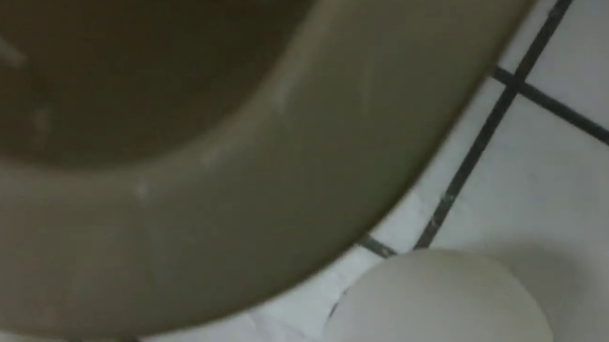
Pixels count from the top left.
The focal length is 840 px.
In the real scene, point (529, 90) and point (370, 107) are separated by 4 inches, point to point.
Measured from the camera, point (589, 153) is 6 inches away.
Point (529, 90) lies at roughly 6 inches from the camera.
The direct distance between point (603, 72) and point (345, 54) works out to 4 inches.
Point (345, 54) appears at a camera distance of 3 inches.
